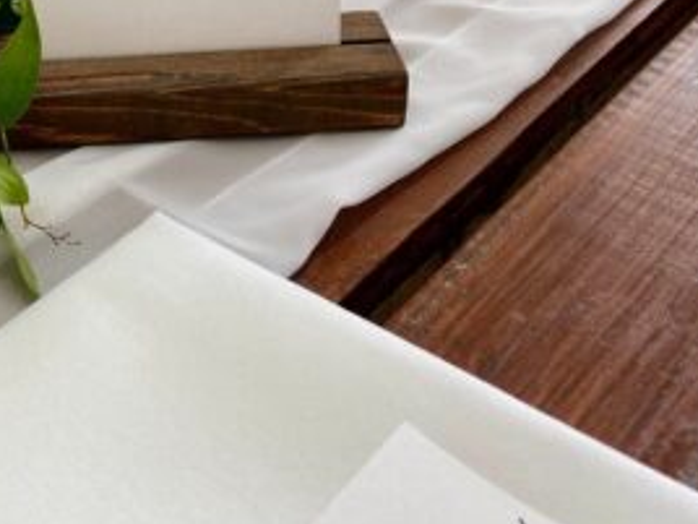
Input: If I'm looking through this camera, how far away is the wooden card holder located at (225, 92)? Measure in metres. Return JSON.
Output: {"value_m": 0.727}
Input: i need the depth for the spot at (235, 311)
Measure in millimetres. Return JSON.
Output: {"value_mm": 627}
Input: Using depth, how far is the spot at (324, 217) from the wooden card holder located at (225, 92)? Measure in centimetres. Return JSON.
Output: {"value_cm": 6.6}
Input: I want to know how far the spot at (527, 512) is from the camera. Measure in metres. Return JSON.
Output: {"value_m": 0.559}
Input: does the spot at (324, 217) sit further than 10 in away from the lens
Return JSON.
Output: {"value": true}
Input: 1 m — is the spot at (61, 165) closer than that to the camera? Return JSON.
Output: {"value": true}
